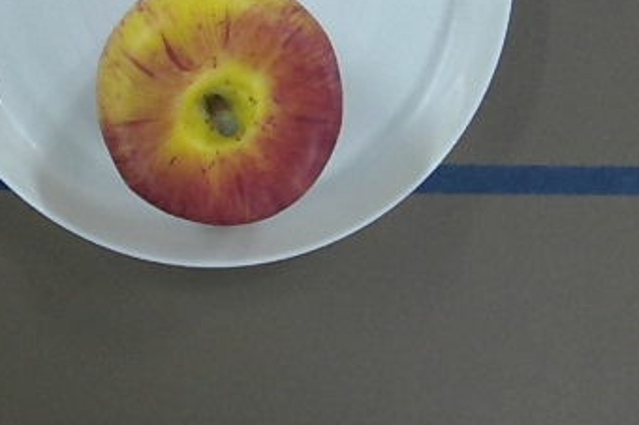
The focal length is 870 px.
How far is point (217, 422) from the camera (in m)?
0.294
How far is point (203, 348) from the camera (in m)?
0.293
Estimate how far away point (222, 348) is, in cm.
29.3
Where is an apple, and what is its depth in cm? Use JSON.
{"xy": [220, 87], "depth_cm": 23.0}
